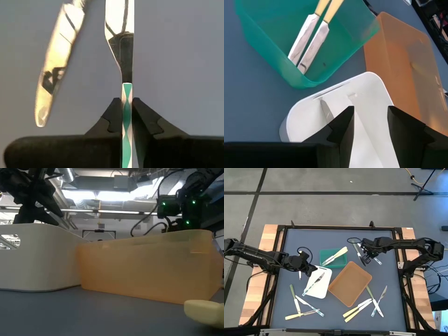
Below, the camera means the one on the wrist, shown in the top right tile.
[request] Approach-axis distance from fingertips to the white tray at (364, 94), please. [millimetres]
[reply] 119 mm
